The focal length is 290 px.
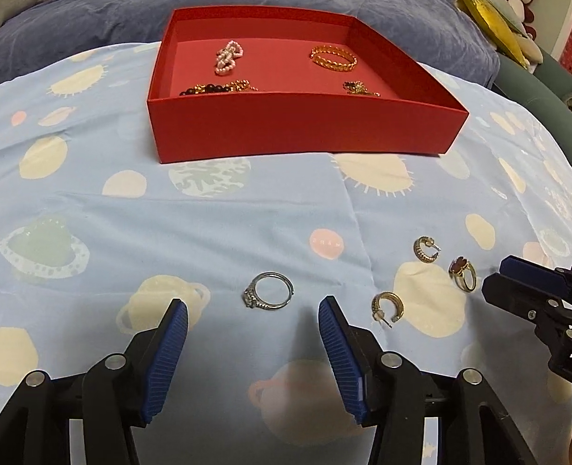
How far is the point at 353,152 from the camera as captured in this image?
20.8 cm

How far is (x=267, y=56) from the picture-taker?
0.935 ft

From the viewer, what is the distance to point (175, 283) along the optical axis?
129 millimetres

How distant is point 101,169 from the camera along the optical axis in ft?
0.53

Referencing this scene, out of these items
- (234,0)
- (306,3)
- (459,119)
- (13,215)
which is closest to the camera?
(13,215)

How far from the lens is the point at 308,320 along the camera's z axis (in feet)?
0.43

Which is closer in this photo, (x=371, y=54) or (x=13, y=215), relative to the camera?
(x=13, y=215)

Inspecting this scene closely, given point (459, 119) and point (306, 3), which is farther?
point (306, 3)

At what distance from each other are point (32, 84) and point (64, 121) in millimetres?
144

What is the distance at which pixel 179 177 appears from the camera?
0.547 feet

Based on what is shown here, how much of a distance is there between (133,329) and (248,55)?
0.30m

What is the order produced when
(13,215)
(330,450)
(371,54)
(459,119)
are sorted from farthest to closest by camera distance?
(371,54) → (459,119) → (13,215) → (330,450)

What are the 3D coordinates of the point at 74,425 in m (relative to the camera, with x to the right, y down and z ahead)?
(-0.091, 0.087, 0.080)

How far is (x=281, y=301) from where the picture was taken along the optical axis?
0.14 meters

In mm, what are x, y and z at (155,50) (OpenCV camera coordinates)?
(-151, -221, 272)

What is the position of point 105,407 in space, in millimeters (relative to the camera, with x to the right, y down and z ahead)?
(-42, 43, 50)

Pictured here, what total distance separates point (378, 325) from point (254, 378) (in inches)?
2.60

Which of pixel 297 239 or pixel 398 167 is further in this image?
pixel 398 167

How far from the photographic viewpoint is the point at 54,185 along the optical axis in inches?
5.75

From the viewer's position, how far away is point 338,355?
0.302ft

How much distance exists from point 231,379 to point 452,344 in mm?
121

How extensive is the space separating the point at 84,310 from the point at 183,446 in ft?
0.26

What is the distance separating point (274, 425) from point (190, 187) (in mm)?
135
